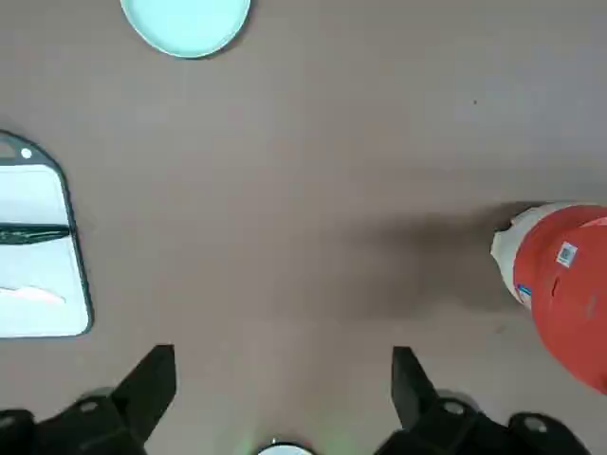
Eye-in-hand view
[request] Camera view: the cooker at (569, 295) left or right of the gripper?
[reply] Right.
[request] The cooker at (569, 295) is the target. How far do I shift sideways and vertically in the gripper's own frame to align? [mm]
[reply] Right 303 millimetres, down 53 millimetres.
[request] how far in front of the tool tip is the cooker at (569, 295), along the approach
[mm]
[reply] About 257 millimetres.
